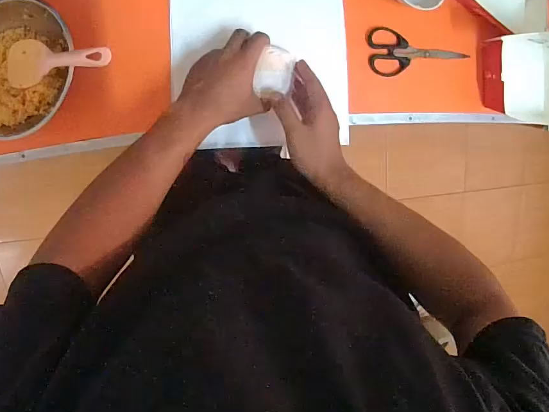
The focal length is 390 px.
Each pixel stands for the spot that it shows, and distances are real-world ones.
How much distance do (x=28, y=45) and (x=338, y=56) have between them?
0.438m

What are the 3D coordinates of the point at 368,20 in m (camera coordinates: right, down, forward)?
(0.154, -0.280, 0.545)

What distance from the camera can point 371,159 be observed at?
4.887ft

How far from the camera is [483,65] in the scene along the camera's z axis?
0.582m

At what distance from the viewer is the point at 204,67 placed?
0.440 meters

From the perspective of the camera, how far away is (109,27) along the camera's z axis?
52.7 centimetres

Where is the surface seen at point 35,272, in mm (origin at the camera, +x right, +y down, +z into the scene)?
(-211, 60, 300)

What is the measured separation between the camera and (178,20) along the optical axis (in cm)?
49.2

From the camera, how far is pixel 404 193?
4.905 feet

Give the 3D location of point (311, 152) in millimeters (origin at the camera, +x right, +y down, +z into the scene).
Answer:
(42, -59, 441)

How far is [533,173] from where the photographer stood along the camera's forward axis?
1542mm

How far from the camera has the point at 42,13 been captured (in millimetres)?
427

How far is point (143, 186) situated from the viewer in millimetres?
370
